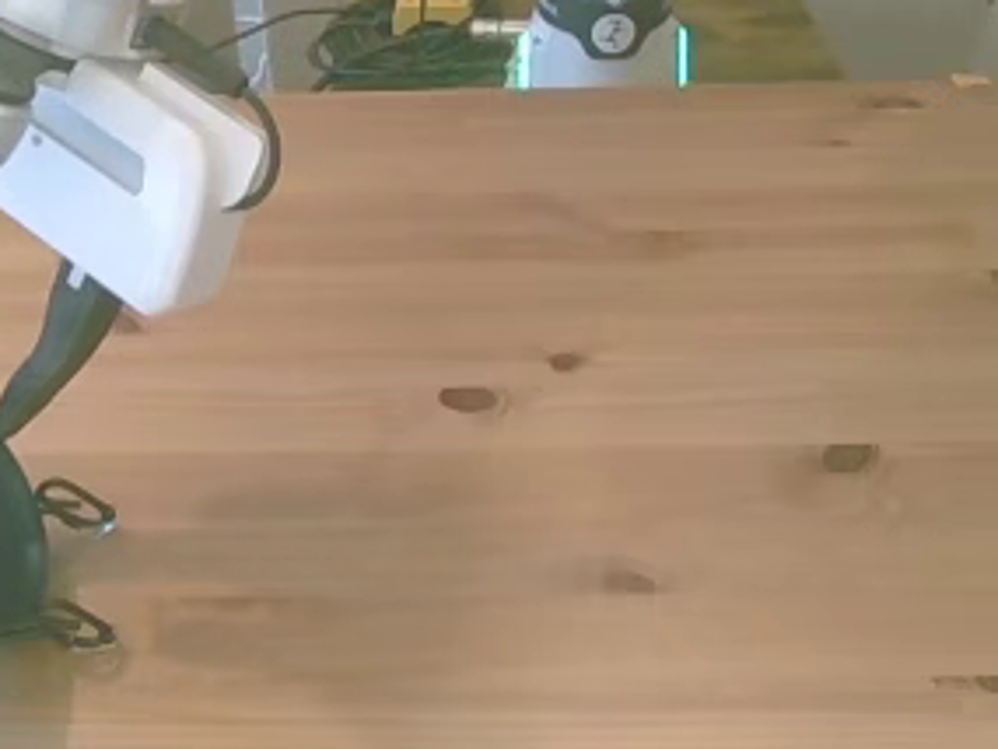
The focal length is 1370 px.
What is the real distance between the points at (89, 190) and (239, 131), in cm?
6.2
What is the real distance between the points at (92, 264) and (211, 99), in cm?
7.6
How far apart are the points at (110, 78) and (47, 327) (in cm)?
10.5
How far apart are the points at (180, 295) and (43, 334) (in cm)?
6.9
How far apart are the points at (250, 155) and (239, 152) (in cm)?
0.4
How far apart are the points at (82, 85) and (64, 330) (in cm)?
9.9
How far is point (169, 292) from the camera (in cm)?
48.5
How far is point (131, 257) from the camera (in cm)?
48.8
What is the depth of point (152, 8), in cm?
48.2
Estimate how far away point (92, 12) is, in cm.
46.9
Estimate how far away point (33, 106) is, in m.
0.503
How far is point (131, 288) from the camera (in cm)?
49.1
